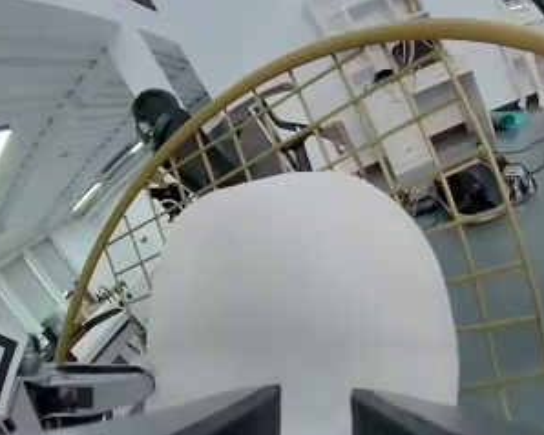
The distance from the camera to the spot at (123, 152) is 5.04 m.
The spot at (134, 377) appears at a camera distance of 0.24 m.
The spot at (493, 81) lies at roughly 2.17 m from the camera.
Measured from the camera, the spot at (400, 99) is 2.03 m away.
The real-world distance between the spot at (134, 377) and the spot at (123, 152) is approximately 5.67 m.
The camera sees the spot at (101, 300) at a depth of 5.75 m.
From where the picture was taken, the spot at (455, 22) is about 0.12 m away.
In the real scene, the spot at (190, 223) and the spot at (101, 300) are separated by 6.92 m, point to point.
